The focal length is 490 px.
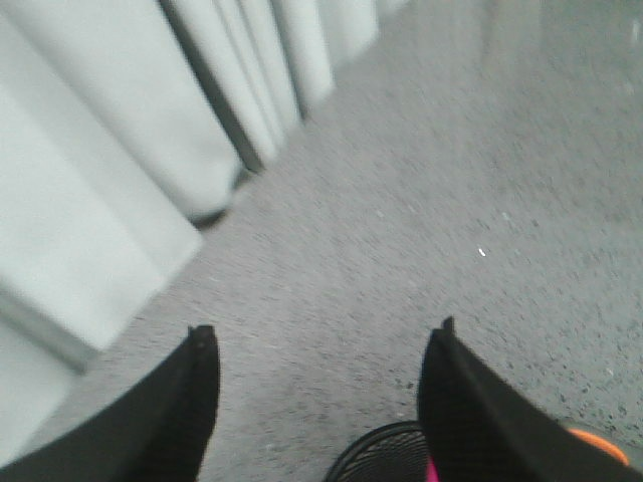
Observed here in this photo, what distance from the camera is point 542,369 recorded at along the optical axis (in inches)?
12.01

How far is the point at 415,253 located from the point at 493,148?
0.139 meters

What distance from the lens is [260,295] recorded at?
1.255 feet

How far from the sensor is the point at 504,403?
8.0 cm

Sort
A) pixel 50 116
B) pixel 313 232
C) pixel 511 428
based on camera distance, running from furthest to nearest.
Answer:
pixel 313 232 > pixel 50 116 > pixel 511 428

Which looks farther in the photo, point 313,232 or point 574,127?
point 574,127

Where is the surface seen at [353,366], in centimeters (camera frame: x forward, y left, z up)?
(32.8, -2.1, -9.6)

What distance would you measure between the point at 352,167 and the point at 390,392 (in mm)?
222

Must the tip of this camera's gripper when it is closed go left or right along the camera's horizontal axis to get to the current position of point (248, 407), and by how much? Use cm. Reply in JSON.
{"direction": "left", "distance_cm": 4.7}

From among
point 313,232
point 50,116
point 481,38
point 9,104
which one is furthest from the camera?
point 481,38

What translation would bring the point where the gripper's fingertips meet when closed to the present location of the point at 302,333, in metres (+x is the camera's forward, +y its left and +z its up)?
(0.236, 0.013, -0.047)

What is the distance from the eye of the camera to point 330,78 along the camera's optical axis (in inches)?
22.51

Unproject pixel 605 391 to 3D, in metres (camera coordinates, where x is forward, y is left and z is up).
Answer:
(0.289, -0.164, -0.098)

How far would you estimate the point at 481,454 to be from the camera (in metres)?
0.077

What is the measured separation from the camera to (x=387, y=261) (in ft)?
1.255

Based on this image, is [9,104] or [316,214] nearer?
[9,104]

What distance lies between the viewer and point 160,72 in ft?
1.285

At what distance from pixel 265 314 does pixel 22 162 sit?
0.185 m

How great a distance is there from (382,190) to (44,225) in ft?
0.856

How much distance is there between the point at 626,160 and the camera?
1.344 ft

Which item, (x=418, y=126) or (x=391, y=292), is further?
(x=418, y=126)

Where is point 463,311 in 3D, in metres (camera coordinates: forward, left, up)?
(0.341, -0.097, -0.062)

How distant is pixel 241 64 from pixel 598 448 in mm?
423

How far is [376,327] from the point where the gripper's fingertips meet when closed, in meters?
0.236

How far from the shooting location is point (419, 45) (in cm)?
59.4

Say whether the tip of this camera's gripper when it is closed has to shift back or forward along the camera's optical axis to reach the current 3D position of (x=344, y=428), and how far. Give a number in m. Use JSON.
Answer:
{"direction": "forward", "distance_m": 0.185}

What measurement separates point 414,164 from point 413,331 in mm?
174
